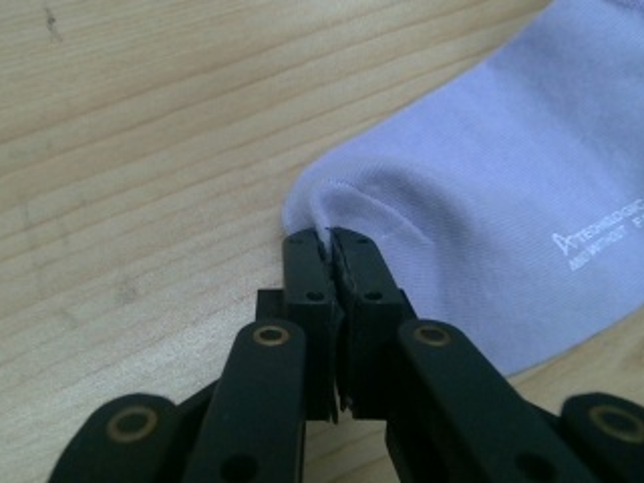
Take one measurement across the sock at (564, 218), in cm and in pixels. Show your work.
Actual span ≈ 8.2 cm
Edges: (467, 72), (626, 312)
Span in the image = √((626 - 467)² + (312 - 72)²) = 288 px
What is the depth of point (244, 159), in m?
0.127
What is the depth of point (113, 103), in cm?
13.3
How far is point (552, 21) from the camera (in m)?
0.133
